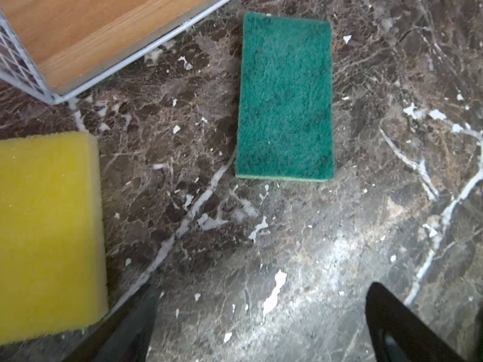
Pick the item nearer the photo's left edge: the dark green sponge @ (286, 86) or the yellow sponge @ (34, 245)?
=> the yellow sponge
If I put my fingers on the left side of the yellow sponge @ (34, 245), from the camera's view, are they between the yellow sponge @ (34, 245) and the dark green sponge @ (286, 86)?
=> no
